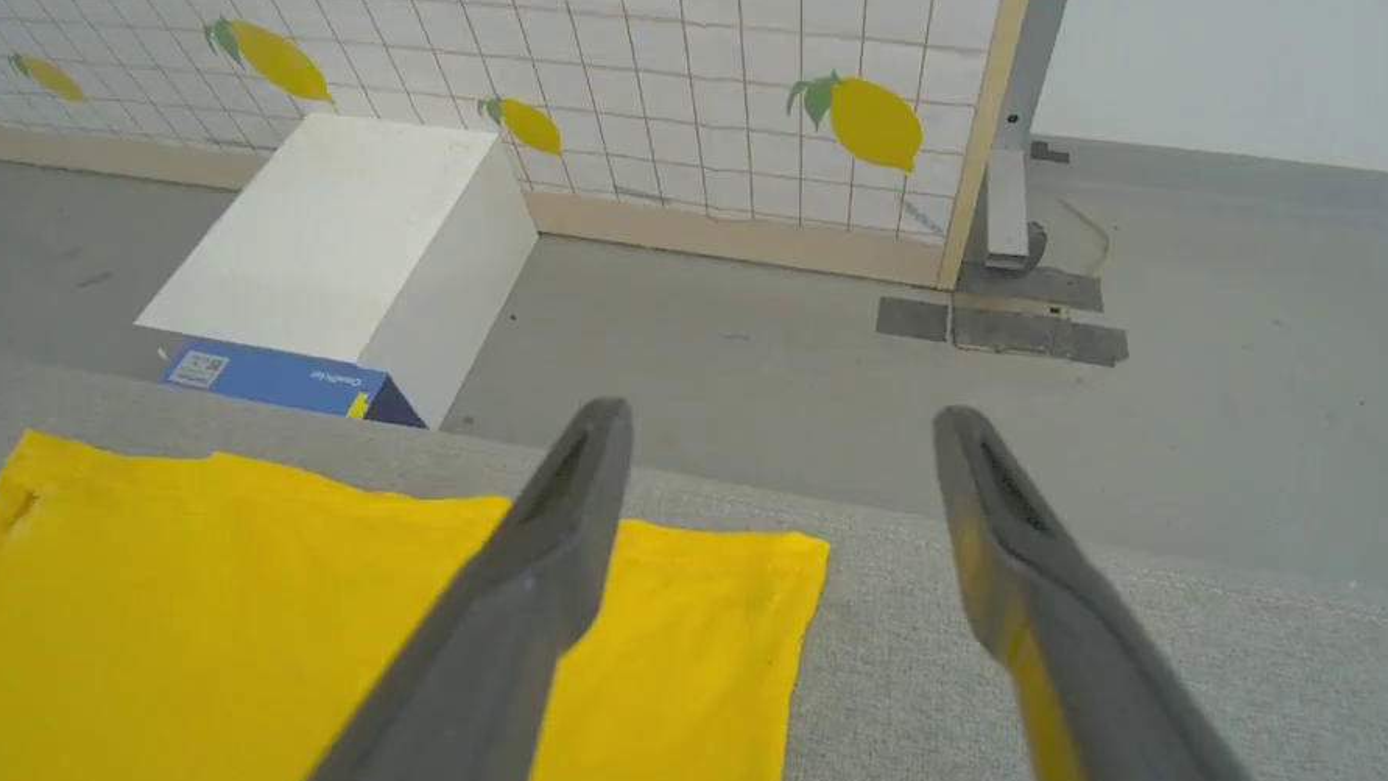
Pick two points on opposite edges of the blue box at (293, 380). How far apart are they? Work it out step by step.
True size ~ 19.0 cm
Edge pixels: (172, 359), (408, 401)
Size in pixels = sqrt((408 - 172)**2 + (401 - 359)**2) = 240 px
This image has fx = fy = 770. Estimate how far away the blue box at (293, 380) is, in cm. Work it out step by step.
Distance = focal length * true size / size in pixels = 770 * 19.0 / 240 = 61.0 cm
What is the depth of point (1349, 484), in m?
0.674
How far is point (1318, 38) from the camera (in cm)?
70.8
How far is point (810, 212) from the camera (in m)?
0.765
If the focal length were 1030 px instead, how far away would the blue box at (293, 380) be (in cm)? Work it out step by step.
Distance = focal length * true size / size in pixels = 1030 * 19.0 / 240 = 81.5 cm
